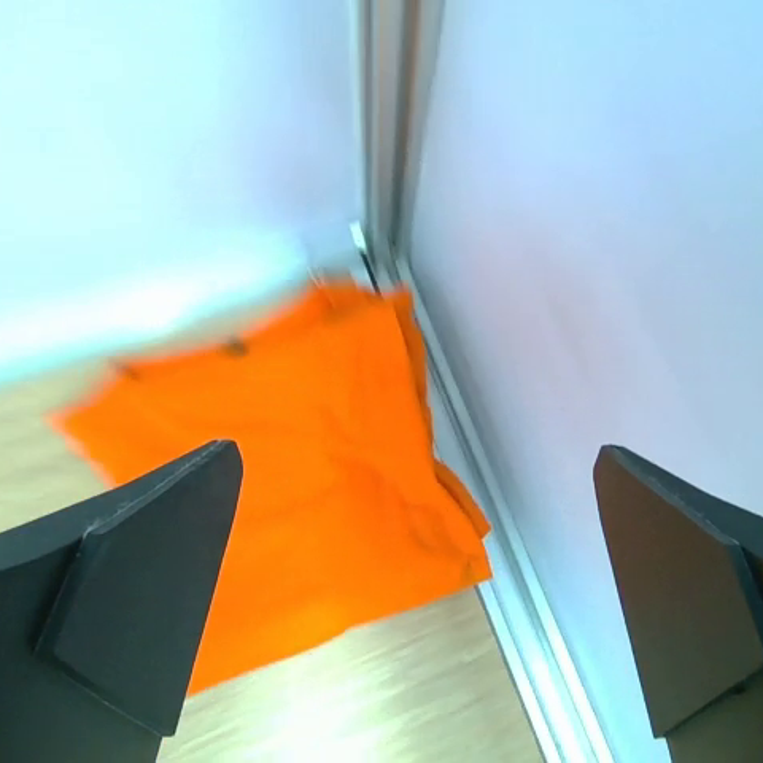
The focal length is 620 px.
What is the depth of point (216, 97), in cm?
30.0
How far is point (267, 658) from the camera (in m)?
0.387
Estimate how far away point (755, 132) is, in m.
0.128
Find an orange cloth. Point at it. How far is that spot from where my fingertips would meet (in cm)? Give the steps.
Where the fingertips would meet: pixel (411, 456), depth: about 14.9 cm
Orange cloth: pixel (355, 531), depth: about 40.0 cm
Ahead = object depth - fingertip depth = 40.0 - 14.9 = 25.1 cm
Right of the fingertips: about -4.1 cm
Down from the fingertips: about 7.9 cm
Distance = sqrt(ahead^2 + right^2 + down^2) = sqrt(25.1^2 + (-4.1)^2 + 7.9^2) = 26.6 cm
